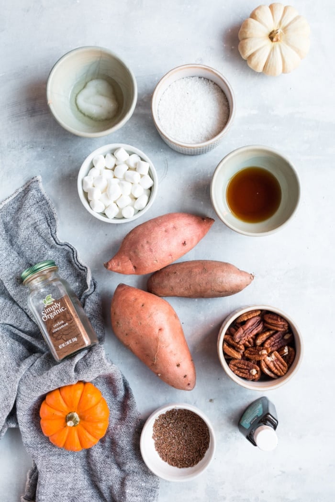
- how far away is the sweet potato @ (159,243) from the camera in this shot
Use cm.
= 74.1
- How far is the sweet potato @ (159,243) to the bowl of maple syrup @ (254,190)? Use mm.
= 136
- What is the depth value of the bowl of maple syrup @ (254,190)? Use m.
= 0.780
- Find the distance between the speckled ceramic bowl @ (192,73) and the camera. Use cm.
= 76.1
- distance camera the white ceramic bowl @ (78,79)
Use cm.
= 77.6
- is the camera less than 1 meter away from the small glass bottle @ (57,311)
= Yes.
